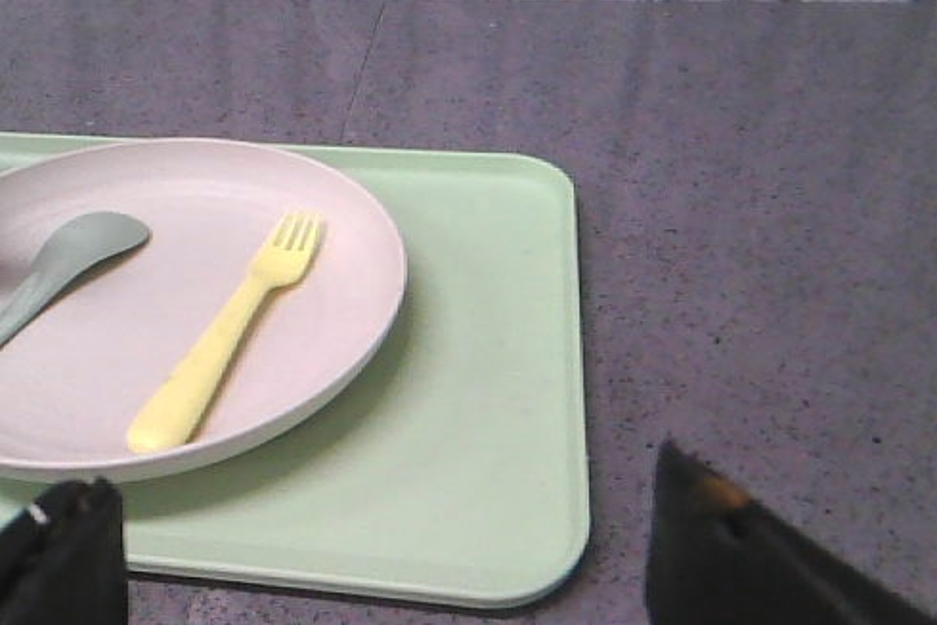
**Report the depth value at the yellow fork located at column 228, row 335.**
around 0.394 m

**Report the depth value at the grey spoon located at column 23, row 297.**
around 0.425 m

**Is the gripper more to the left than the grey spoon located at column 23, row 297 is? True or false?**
false

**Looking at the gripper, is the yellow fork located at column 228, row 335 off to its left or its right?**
left

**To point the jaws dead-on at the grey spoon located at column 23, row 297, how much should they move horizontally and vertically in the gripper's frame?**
left 0.157 m, down 0.084 m

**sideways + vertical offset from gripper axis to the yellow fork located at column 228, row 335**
left 0.060 m, down 0.088 m

